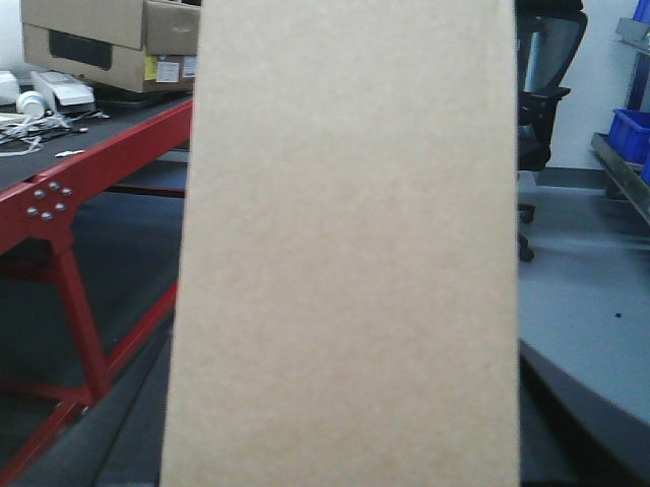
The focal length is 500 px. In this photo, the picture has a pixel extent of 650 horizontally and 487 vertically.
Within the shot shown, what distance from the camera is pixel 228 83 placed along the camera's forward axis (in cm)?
8.0

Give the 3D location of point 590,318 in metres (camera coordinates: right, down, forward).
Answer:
(0.886, 0.304, 1.686)

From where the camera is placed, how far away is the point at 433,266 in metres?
0.078

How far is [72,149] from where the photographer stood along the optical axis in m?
1.022

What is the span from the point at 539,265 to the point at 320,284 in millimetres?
2122

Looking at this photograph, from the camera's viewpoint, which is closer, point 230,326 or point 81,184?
point 230,326

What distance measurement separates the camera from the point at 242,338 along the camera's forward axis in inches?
2.99

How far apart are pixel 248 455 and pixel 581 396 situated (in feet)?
0.172

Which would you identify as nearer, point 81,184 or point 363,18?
point 363,18

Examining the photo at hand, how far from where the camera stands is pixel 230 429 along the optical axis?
0.074 meters

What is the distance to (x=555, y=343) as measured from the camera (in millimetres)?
1569

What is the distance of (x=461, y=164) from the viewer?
0.079 metres

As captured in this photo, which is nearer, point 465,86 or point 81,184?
point 465,86

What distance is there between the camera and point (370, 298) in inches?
3.06

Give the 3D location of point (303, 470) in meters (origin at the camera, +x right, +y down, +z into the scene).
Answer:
(-0.003, 0.035, 0.073)

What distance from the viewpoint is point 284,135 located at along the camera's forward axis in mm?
81

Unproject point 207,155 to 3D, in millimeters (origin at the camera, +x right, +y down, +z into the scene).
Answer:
(-18, -11, 80)

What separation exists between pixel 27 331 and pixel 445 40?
1746 mm

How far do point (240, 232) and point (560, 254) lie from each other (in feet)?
7.388

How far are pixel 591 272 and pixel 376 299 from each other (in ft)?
7.037
